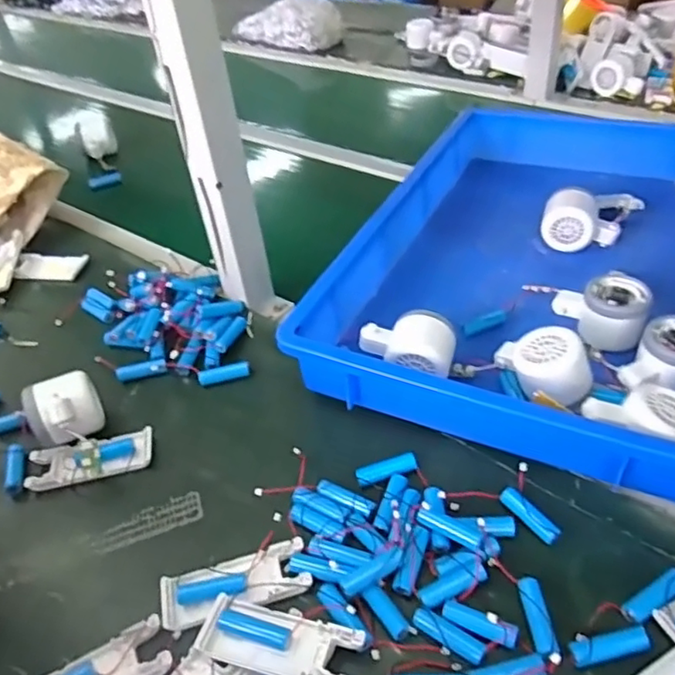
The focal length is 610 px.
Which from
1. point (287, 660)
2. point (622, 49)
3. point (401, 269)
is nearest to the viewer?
point (287, 660)

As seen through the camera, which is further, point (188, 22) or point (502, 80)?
point (502, 80)

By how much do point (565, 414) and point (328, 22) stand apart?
45.03 inches

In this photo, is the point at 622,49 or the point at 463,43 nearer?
the point at 622,49

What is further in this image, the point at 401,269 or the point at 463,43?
the point at 463,43

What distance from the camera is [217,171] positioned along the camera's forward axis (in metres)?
0.57

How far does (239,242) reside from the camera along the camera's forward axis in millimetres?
625

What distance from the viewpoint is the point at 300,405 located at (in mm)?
567

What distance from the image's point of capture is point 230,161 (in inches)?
22.75

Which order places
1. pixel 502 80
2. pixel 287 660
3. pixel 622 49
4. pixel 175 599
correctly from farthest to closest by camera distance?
1. pixel 502 80
2. pixel 622 49
3. pixel 175 599
4. pixel 287 660

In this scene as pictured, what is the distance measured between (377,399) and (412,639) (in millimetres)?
208

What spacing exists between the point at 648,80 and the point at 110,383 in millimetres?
959

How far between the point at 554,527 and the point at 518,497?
0.107ft

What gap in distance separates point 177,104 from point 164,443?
30.3 cm

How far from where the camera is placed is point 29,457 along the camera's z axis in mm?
544

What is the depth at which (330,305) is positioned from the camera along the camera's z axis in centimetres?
58.3

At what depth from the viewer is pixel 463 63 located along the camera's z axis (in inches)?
44.83

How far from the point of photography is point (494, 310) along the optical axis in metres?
0.63

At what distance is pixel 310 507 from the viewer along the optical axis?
1.550 ft

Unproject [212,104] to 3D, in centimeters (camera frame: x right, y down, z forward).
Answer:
(-11.0, -20.5, 54.6)

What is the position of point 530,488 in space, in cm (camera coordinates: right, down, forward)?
(15.7, 12.3, 48.4)

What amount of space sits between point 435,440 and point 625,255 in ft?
1.12

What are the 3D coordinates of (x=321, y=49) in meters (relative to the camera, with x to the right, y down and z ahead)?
(-0.033, -0.623, 1.335)
